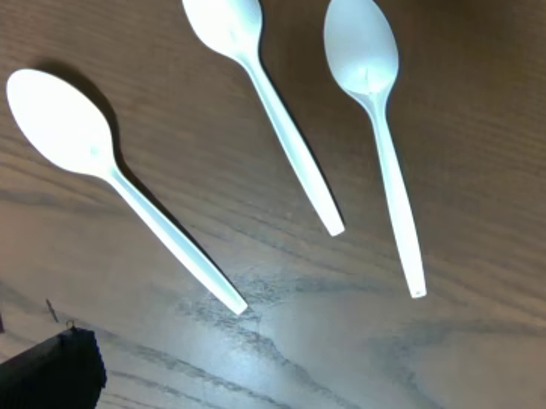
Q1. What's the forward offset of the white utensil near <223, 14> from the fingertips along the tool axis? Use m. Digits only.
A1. 0.198

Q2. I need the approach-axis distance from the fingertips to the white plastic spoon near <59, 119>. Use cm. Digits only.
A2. 17.3

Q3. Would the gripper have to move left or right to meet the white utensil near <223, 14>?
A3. left

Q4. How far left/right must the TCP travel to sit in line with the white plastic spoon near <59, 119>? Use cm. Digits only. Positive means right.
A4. -13.8

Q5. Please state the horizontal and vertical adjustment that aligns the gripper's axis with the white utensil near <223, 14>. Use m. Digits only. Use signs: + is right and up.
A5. -0.052, 0.039

